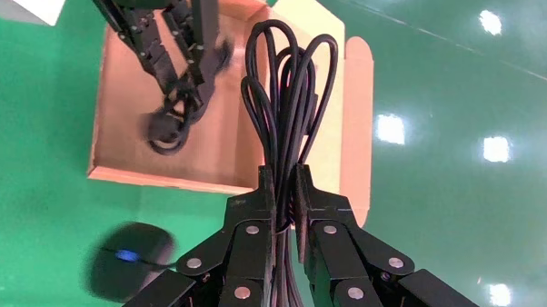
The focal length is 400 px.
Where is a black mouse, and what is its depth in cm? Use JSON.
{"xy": [134, 252], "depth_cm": 43.7}
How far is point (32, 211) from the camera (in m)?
0.392
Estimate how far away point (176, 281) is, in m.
0.095
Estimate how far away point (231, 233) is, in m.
0.115
